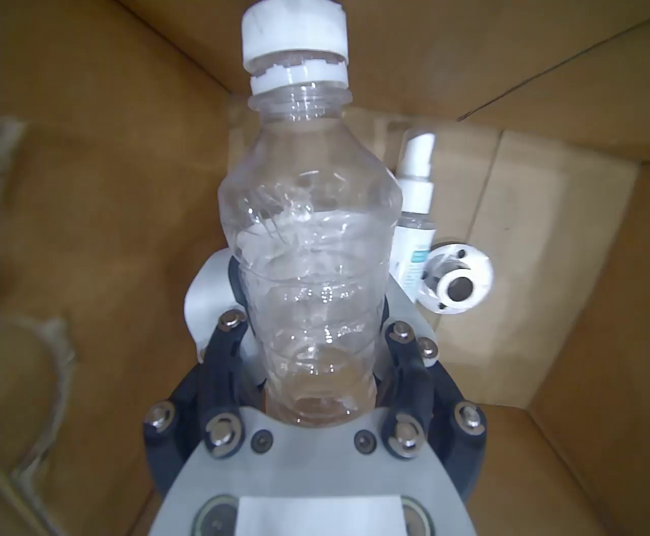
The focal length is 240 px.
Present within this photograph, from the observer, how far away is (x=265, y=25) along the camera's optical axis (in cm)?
6.0

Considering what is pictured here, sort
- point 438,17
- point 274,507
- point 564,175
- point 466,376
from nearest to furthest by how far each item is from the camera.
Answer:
point 274,507 → point 438,17 → point 564,175 → point 466,376

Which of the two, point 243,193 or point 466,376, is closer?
point 243,193

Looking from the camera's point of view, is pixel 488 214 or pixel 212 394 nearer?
pixel 212 394

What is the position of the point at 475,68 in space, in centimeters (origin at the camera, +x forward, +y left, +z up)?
(9.3, -6.6, 8.3)

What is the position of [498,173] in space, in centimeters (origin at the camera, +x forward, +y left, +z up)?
(15.8, -12.4, 6.6)

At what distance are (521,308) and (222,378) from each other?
0.739 feet

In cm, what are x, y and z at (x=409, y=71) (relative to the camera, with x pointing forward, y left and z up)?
(10.1, -4.1, 8.7)

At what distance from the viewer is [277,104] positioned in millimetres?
71

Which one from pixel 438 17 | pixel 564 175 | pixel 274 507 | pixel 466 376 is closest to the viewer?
pixel 274 507

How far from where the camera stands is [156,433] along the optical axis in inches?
2.55

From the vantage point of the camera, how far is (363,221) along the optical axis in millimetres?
78

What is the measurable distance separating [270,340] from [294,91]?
0.274ft

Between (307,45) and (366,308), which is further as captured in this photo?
(366,308)

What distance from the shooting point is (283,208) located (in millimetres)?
74

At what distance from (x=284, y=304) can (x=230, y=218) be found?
0.035 metres

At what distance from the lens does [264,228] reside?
7.8cm

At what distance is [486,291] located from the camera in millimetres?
180

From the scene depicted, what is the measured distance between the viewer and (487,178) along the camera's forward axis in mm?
160

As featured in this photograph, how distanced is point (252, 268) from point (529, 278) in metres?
0.211

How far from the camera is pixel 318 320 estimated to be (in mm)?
85

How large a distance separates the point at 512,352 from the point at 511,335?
1.7 cm

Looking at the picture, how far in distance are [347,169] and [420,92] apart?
87mm
